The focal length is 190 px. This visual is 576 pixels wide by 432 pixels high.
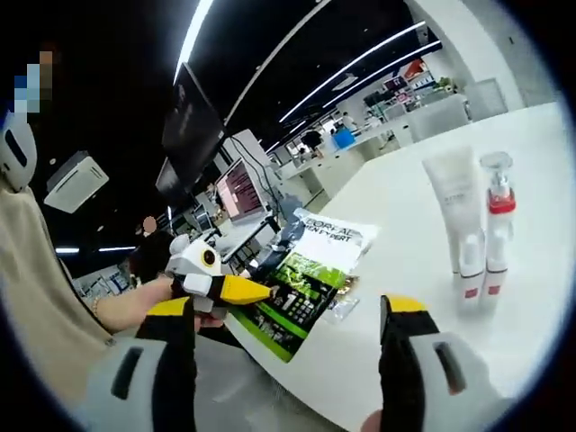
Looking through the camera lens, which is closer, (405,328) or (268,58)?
(405,328)

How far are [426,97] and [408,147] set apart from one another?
3420 mm

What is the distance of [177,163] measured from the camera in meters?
0.84

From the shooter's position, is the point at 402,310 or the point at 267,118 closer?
the point at 402,310

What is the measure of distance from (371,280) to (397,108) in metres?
3.60

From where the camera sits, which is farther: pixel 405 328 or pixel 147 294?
pixel 147 294

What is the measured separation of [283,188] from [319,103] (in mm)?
3218

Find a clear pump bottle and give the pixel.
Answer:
(497, 225)

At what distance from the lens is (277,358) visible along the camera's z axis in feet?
0.86

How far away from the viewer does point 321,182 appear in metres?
3.19

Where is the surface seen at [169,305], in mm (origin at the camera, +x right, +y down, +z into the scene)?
(-68, 52, 86)

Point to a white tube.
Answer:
[454, 211]

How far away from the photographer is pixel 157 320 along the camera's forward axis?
0.07 metres

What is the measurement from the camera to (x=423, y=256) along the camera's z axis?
267mm

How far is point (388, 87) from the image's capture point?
3.39 m

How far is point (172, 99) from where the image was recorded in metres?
0.56

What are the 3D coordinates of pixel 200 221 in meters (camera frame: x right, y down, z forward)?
(-0.797, 0.059, 1.628)

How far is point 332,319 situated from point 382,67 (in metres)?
5.98

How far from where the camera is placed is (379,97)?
389.8 centimetres
